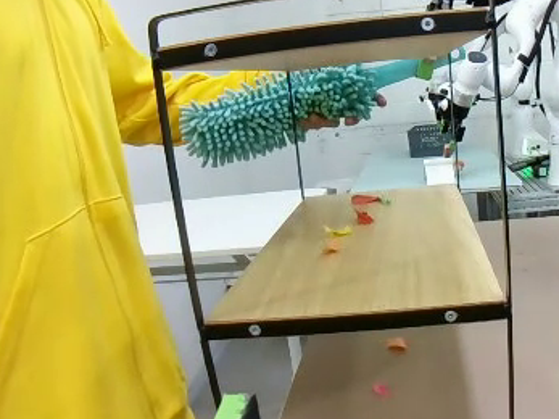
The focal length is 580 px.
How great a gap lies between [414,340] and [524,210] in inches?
58.49

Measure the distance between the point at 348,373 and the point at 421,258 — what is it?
0.718 ft

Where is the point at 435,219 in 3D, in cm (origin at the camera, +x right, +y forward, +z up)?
(15.3, 56.0, -1.0)

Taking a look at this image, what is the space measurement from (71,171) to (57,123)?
0.157 ft

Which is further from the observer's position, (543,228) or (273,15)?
(273,15)

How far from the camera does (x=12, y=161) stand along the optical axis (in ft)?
1.53

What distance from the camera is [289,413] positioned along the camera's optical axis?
551mm

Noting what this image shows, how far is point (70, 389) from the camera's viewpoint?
0.51 metres

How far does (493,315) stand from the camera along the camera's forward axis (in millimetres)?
344

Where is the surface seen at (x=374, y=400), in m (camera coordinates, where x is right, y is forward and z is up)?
(0.090, 0.548, -0.188)

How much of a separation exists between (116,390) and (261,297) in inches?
9.73

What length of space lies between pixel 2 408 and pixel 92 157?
0.864 feet

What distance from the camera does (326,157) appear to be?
3.69 m

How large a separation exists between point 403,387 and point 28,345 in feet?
1.19

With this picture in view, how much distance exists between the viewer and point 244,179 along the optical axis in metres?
3.71

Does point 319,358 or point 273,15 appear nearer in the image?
point 319,358

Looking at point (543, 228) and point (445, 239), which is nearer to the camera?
point (445, 239)

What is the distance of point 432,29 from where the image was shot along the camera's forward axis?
0.31 m

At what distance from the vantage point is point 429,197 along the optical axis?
26.07 inches

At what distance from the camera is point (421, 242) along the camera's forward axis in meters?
0.49

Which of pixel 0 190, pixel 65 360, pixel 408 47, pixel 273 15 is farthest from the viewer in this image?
pixel 273 15

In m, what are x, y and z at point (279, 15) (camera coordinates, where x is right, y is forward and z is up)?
(-0.025, 3.622, 1.244)

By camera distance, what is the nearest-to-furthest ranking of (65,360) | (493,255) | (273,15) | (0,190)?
(0,190)
(65,360)
(493,255)
(273,15)
